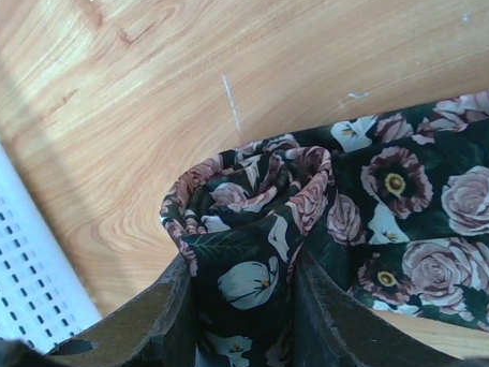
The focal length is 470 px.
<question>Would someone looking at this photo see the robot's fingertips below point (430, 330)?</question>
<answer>No.</answer>
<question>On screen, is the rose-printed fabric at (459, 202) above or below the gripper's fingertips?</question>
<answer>In the image, the rose-printed fabric at (459, 202) is above the gripper's fingertips.</answer>
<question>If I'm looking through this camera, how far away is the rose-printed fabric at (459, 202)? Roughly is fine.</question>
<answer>It's roughly 5 in from the lens.</answer>
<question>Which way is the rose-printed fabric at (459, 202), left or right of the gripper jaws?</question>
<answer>I'm going with right.</answer>
